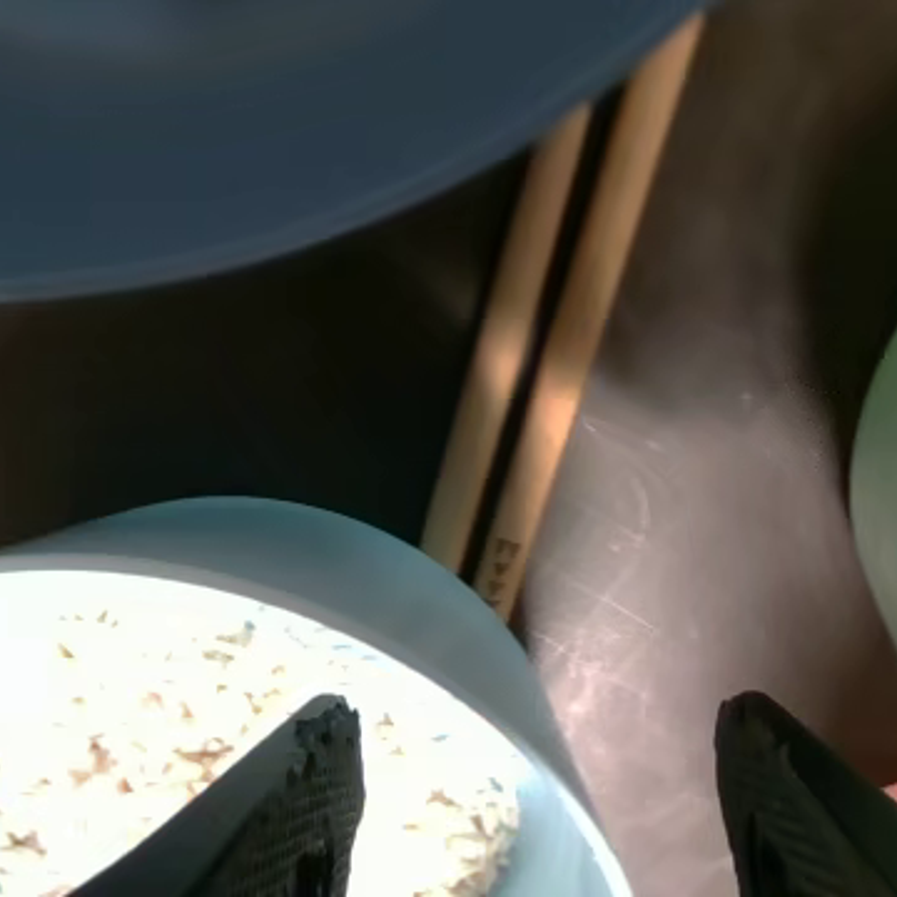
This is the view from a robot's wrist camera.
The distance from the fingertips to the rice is 7.4 centimeters.
